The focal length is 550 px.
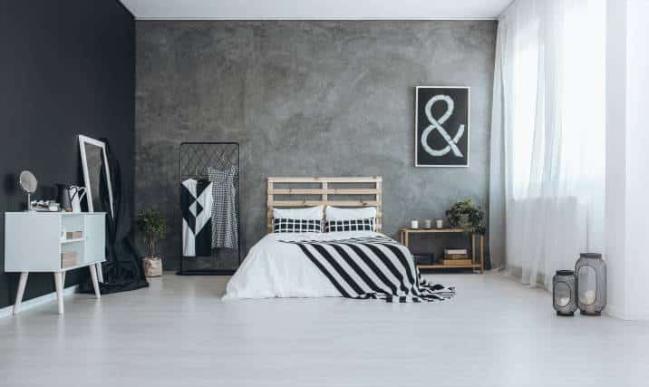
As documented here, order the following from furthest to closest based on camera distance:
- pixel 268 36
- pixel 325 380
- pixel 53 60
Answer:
pixel 268 36 > pixel 53 60 > pixel 325 380

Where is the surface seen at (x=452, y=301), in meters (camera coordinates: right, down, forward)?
(1.17, 0.98, 4.98)

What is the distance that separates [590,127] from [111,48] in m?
5.27

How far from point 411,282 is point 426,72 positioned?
10.8 feet

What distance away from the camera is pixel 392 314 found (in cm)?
438

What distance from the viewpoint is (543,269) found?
18.5 feet

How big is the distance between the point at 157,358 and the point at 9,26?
9.86ft

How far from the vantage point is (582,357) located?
3121 mm

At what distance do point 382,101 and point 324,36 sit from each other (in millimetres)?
1177

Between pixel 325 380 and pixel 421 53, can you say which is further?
pixel 421 53

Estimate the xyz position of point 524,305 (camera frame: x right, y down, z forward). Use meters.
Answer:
(1.73, 0.97, 4.74)

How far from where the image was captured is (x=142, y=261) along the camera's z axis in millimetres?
6414

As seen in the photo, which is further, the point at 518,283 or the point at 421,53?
the point at 421,53

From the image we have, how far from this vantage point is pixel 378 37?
7.38 meters

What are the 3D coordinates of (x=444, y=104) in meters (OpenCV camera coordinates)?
(1.61, -1.19, 7.33)

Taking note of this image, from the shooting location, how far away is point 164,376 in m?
2.79

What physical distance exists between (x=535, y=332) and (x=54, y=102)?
179 inches

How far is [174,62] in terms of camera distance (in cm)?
735

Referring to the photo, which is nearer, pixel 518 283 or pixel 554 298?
pixel 554 298

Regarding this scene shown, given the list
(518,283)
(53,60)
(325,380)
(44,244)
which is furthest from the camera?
(518,283)

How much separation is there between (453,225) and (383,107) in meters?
1.82

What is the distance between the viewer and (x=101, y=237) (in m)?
5.25

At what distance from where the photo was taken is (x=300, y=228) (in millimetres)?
6785
